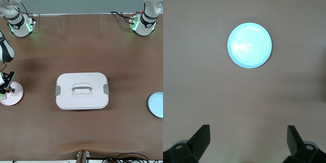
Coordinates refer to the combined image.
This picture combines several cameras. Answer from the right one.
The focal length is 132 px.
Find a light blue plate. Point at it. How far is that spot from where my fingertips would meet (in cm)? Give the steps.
Where the fingertips would meet: at (248, 132), depth ≈ 16.4 cm
Light blue plate: at (249, 45), depth ≈ 56.1 cm
Forward = object depth − fingertip depth = 56.1 − 16.4 = 39.7 cm
Right of the fingertips ≈ -2.0 cm
Down from the fingertips ≈ -22.1 cm
Straight-line distance = √(forward² + right² + down²) = √(39.7² + (-2.0)² + (-22.1)²) = 45.5 cm
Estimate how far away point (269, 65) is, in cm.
57.8
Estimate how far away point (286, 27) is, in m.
0.547
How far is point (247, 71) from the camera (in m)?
0.588
